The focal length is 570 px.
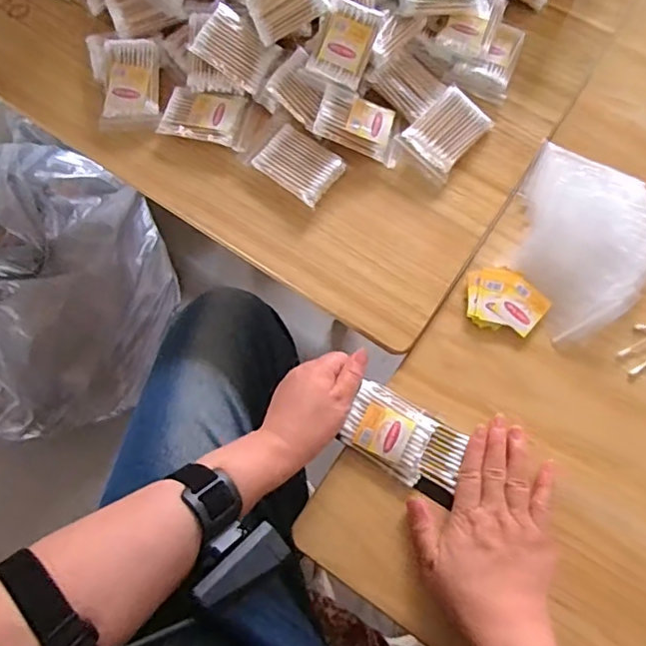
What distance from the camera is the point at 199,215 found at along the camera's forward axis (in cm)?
57.9

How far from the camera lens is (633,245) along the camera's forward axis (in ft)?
1.673

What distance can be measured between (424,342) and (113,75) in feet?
1.364

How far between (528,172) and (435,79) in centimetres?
13.4

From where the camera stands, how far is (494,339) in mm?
514

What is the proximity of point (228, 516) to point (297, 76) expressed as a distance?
16.21 inches

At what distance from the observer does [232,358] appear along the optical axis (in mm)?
585

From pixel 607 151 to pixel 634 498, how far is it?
1.119 feet

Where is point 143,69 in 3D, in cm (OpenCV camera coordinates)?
(-18.4, -26.1, 58.1)

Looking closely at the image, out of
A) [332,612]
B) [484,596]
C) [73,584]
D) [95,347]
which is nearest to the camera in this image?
[73,584]

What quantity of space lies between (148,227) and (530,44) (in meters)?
0.716

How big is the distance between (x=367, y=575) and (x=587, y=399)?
24.6cm

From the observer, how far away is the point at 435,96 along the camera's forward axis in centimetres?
56.1

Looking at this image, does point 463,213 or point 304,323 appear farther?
point 304,323

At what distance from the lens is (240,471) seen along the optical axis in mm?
422

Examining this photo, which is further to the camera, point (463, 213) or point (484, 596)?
point (463, 213)

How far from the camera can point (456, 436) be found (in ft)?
1.621

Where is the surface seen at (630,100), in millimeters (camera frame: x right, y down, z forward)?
(321, -232, 565)

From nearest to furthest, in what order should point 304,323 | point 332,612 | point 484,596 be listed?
point 484,596 < point 332,612 < point 304,323

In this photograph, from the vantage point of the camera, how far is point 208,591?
1.257 feet

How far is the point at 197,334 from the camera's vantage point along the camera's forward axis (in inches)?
23.62

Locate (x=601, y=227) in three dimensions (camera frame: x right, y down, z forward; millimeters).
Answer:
(262, -90, 516)

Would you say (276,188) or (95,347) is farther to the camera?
(95,347)
